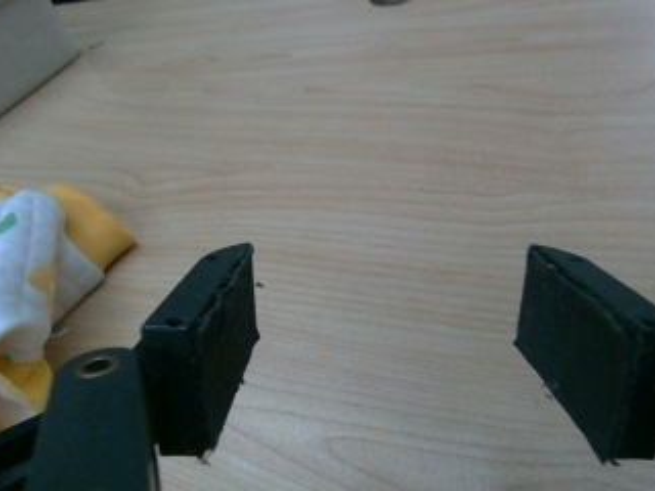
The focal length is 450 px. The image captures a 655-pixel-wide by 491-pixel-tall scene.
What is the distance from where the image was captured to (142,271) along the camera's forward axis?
0.766ft

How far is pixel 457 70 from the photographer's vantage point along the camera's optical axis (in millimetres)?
285

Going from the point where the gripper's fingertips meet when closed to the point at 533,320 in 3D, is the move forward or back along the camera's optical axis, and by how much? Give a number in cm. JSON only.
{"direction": "back", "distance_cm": 2.1}

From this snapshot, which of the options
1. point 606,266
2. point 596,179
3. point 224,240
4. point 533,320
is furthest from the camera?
point 224,240

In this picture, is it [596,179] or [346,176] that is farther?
[346,176]

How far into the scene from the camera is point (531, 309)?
0.300ft

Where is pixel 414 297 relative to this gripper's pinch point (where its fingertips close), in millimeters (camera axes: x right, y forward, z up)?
(21, 68, -15)

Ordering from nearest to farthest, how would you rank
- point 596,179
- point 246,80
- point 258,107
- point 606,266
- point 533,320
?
1. point 533,320
2. point 606,266
3. point 596,179
4. point 258,107
5. point 246,80

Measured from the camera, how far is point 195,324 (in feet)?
0.228

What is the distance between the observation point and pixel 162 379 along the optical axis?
0.225 ft

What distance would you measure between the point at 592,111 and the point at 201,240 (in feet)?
0.712

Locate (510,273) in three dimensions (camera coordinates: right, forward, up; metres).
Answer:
(0.074, 0.176, -0.011)

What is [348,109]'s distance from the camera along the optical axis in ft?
0.940

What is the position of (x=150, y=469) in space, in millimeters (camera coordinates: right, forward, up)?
(-19, 49, -24)

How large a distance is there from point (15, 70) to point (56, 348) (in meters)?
0.339

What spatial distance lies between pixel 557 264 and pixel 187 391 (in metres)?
0.071

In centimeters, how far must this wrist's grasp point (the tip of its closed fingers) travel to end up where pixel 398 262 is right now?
8.4

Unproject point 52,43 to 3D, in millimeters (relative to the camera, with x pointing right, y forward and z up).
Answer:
(-271, 449, 199)

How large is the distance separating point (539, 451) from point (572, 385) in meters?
0.068

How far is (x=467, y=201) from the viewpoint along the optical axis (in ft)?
0.679

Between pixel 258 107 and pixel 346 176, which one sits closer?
pixel 346 176

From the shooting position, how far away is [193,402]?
2.74 inches

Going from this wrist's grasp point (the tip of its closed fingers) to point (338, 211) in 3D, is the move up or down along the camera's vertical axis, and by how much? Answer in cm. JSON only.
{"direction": "up", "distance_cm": 2.3}

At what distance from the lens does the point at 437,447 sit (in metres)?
0.141

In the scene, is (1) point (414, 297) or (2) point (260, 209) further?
(2) point (260, 209)

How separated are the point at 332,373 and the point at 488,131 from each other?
0.155 m

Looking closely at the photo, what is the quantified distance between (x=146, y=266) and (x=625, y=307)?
0.218 m
